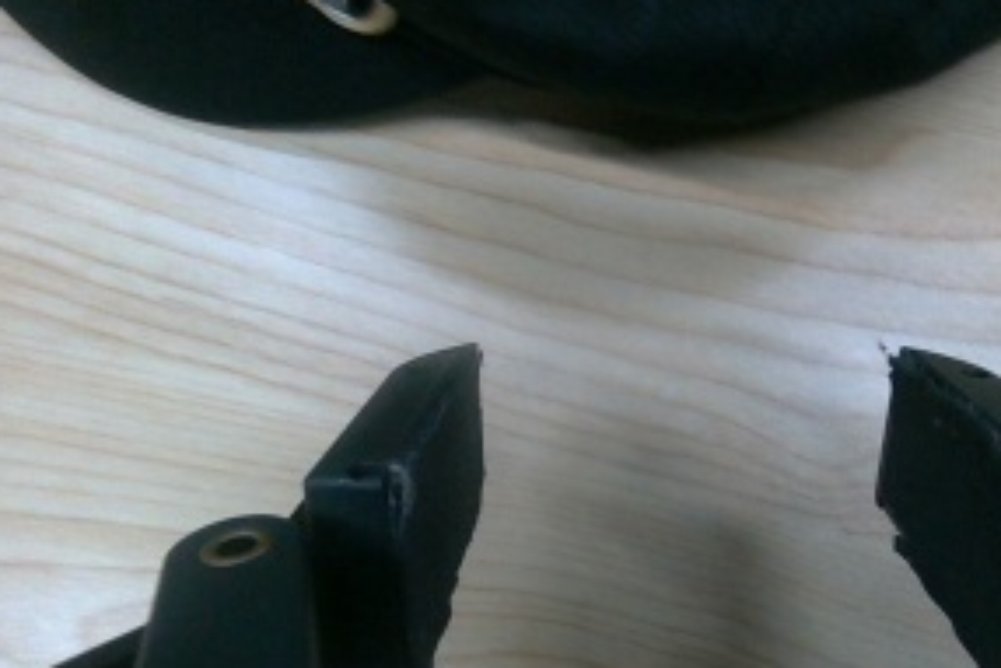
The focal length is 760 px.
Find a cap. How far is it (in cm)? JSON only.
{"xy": [236, 36], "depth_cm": 14.3}
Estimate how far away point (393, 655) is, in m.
0.072
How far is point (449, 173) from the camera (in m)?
0.156
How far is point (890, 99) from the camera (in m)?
0.167
